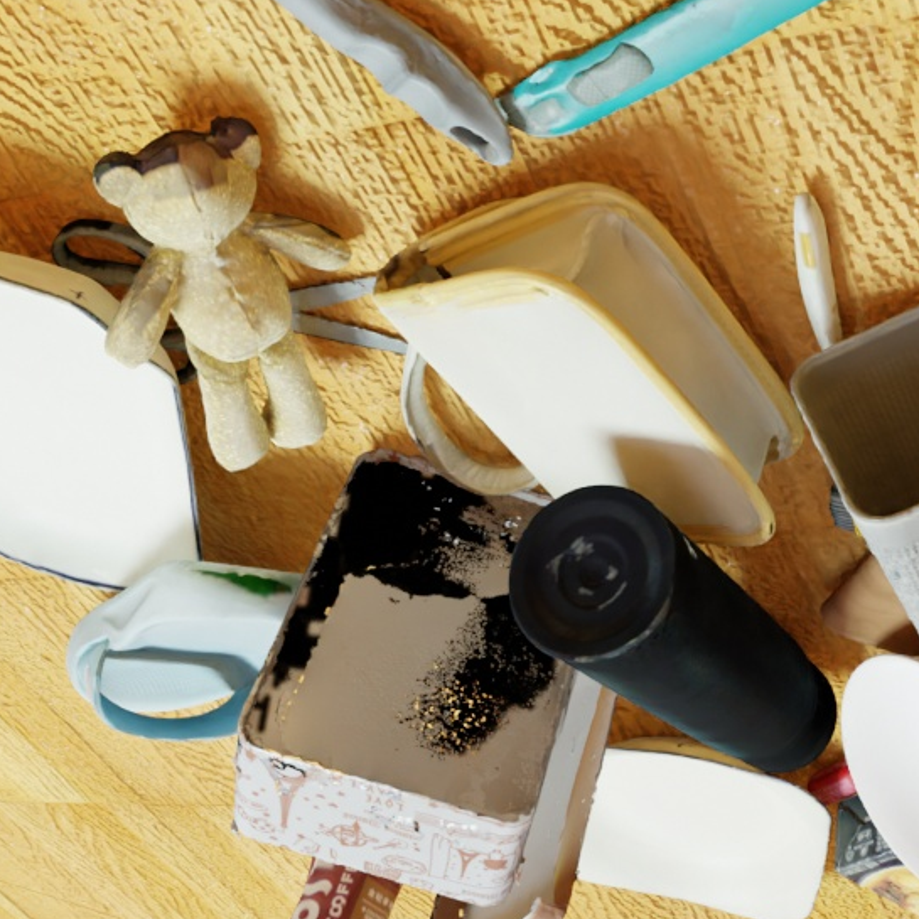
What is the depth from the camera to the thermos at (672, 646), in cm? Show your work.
Edges: (521, 533), (835, 715)
Actual span across the view ≈ 15.7 cm
Span in the image = √((835 − 521)² + (715 − 533)²) = 363 px
Focal length ≈ 1550 px
Depth = focal length × actual span ÷ span in the image = 1550 × 15.7 ÷ 363 = 67.0 cm
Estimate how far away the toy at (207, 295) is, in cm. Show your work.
Edges: (229, 116), (229, 472)
Actual span across the view ≈ 14.5 cm
Span in the image = 472 − 116 = 356 px
Depth = focal length × actual span ÷ span in the image = 1550 × 14.5 ÷ 356 = 63.1 cm
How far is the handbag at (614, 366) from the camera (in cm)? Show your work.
Edges: (402, 406), (796, 406)
Actual span across the view ≈ 16.2 cm
Span in the image = 796 − 402 = 394 px
Depth = focal length × actual span ÷ span in the image = 1550 × 16.2 ÷ 394 = 63.7 cm
